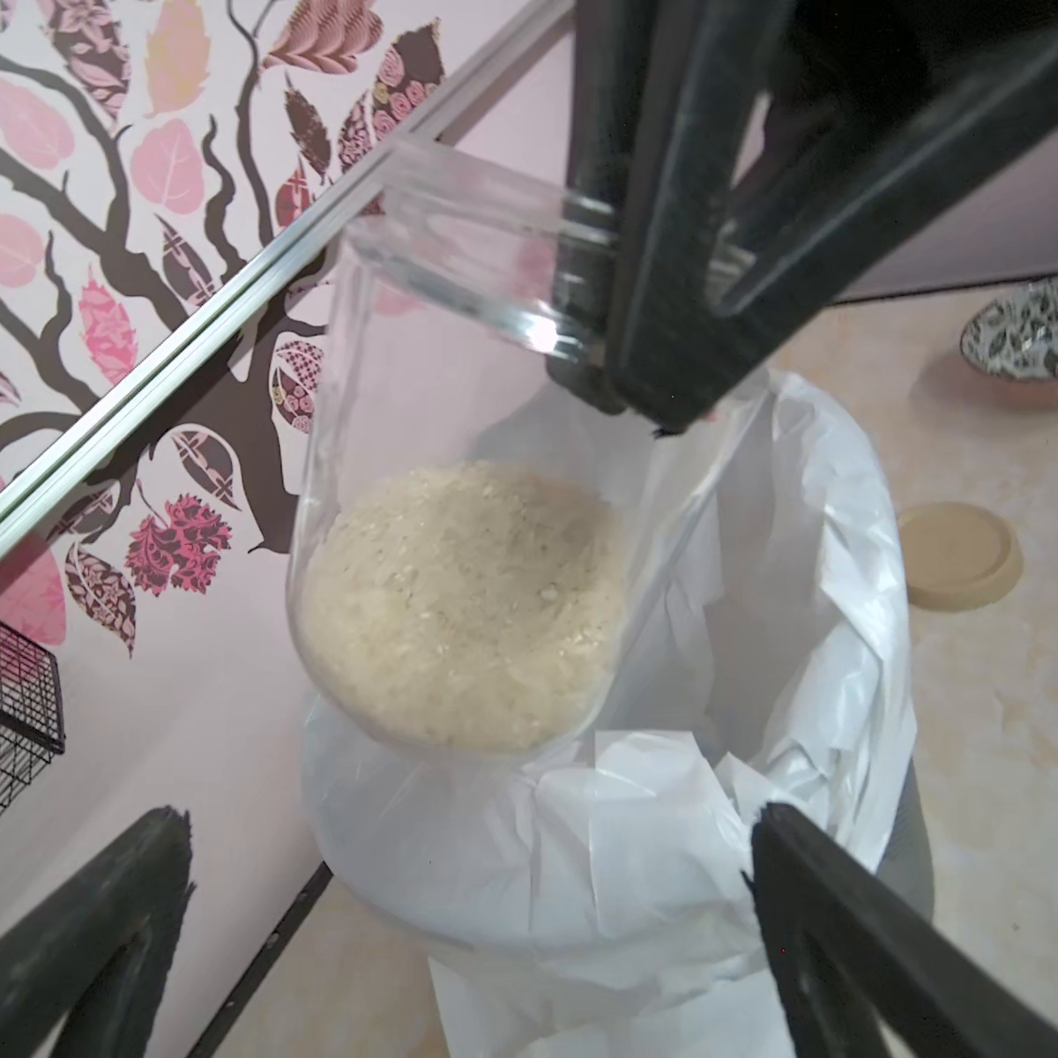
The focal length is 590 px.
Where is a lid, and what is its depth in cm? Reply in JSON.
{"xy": [964, 563], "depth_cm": 41.0}
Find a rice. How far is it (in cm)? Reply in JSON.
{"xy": [465, 582], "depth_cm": 11.8}
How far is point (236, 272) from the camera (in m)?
0.515
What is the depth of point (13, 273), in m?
0.420
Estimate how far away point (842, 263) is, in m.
0.069
